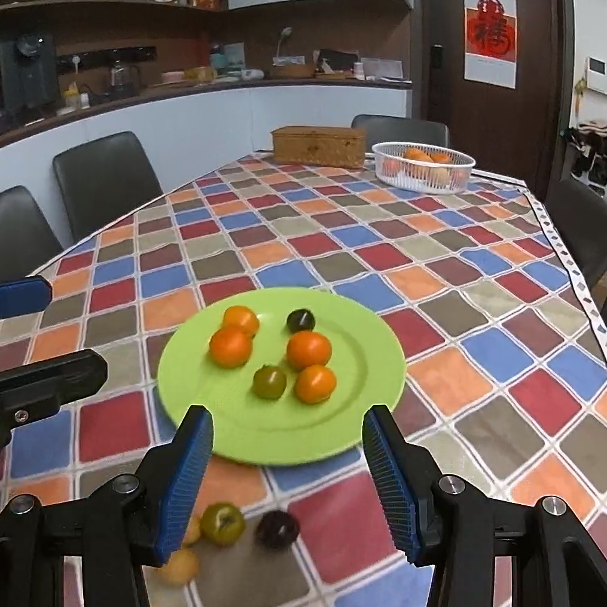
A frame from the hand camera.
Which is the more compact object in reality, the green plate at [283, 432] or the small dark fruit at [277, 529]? small dark fruit
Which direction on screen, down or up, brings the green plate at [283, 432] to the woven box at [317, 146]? up
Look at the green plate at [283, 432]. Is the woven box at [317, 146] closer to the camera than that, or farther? farther
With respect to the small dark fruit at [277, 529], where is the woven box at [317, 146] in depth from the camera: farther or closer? farther
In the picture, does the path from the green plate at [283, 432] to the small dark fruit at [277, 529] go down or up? down
